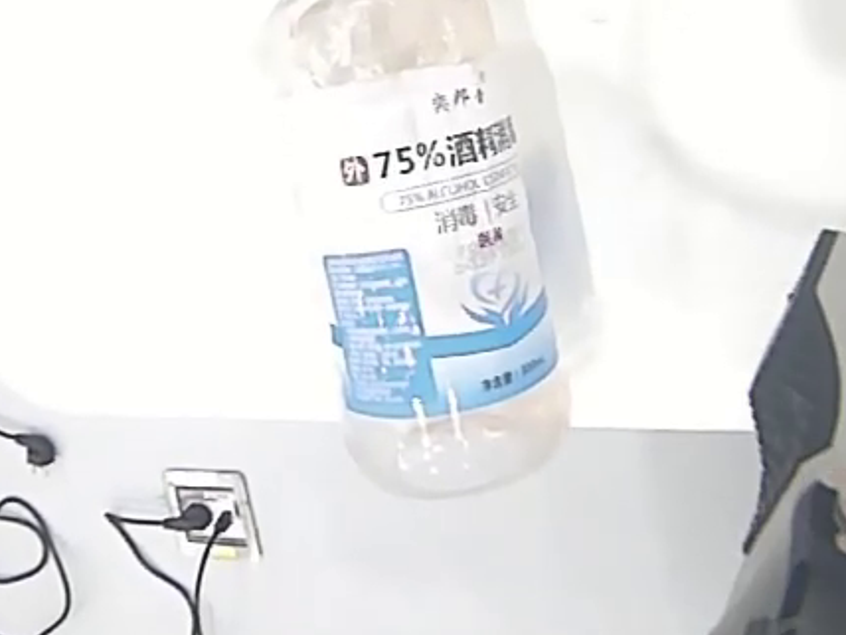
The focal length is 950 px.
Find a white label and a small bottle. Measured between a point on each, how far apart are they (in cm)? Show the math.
White label: at (418, 204), depth: about 24.8 cm
Small bottle: at (418, 349), depth: about 25.2 cm
Offset across the image: about 3.8 cm
Depth offset = 25.2 - 24.8 = 0.4 cm
Distance = sqrt(offset across the image^2 + depth offset^2) = sqrt(3.8^2 + 0.4^2) = 3.8 cm
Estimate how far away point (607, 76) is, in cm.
27.5
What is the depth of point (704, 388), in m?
0.289
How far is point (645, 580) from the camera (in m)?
0.975
